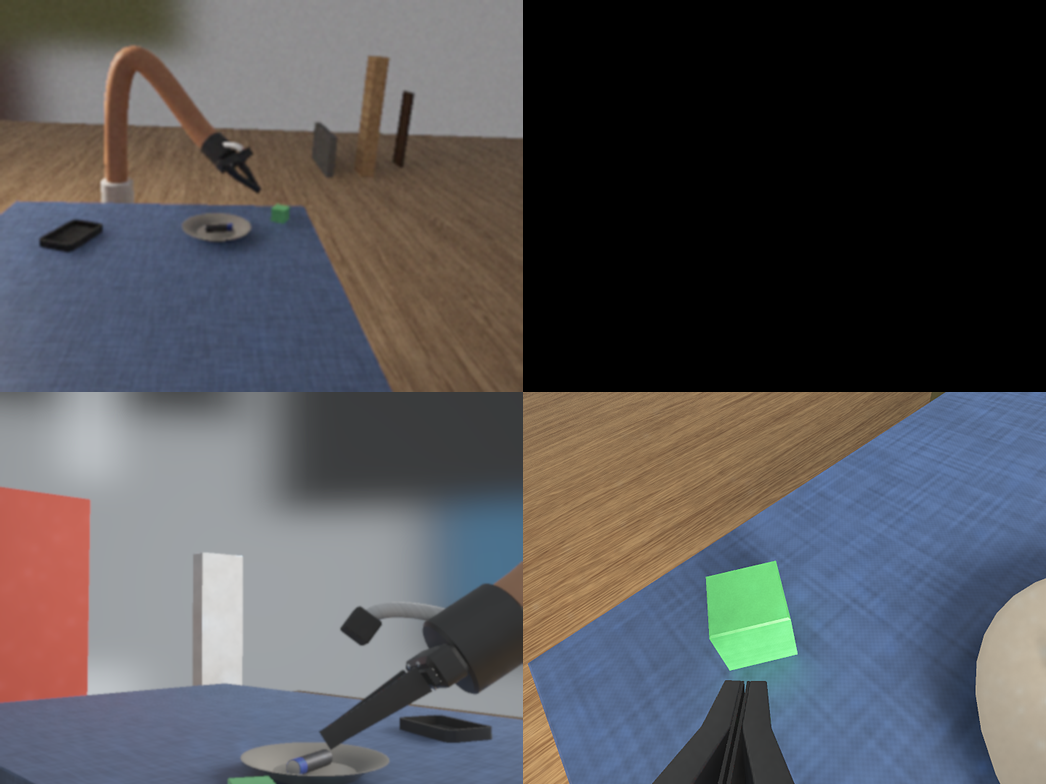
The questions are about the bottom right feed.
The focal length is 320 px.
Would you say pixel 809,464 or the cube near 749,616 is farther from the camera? Pixel 809,464.
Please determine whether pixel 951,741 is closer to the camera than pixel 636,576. Yes.
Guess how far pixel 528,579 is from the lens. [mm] 1163 millimetres.
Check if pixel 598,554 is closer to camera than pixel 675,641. No.
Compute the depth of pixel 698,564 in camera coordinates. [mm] 211 millimetres.
